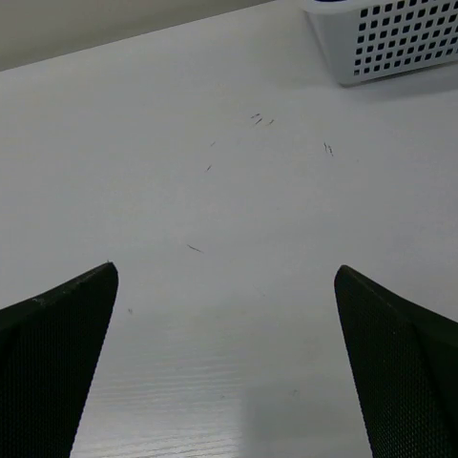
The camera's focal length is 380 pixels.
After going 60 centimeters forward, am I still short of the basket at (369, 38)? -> no
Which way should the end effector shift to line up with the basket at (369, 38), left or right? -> right
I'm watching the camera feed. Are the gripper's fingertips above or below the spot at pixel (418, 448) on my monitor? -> above
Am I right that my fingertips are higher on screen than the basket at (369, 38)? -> no
